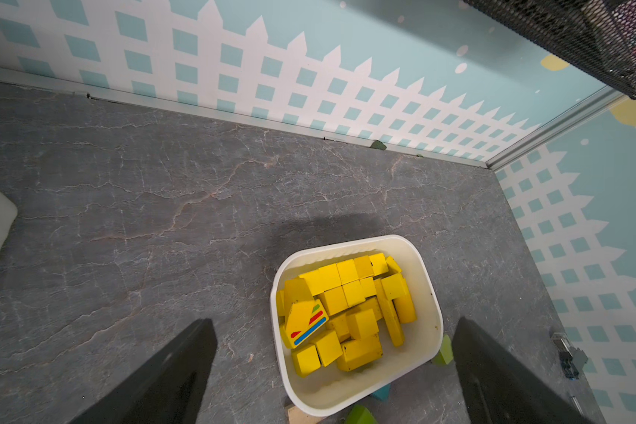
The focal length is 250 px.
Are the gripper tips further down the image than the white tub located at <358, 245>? Yes.
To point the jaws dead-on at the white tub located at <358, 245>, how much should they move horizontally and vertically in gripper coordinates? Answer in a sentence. It's 1.5in right and 5.5in down.
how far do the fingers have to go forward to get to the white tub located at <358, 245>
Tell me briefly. 9.0in from the fingertips.
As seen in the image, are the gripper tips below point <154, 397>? No.
